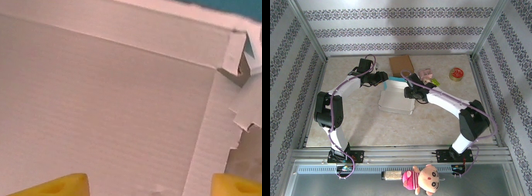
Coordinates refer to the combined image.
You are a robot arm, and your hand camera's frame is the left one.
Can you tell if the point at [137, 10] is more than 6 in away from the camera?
Yes.
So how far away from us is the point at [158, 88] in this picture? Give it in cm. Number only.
20.2
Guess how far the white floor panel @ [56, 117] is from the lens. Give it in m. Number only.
0.216
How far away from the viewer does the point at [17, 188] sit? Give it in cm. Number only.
22.0
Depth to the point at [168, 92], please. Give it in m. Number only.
0.201
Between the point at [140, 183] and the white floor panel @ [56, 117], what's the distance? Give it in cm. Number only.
7.3
